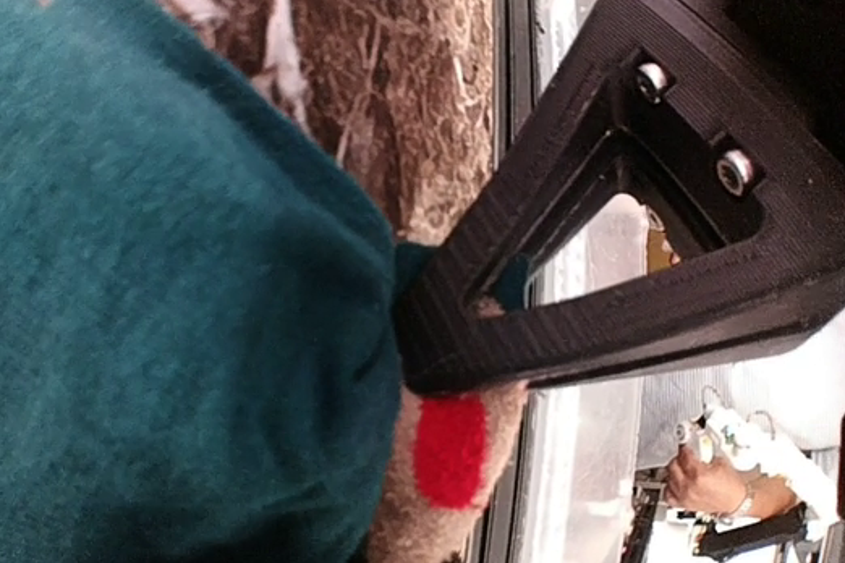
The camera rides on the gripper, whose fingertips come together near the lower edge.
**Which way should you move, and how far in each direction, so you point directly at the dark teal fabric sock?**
1.2 inches left, 2.0 inches up.

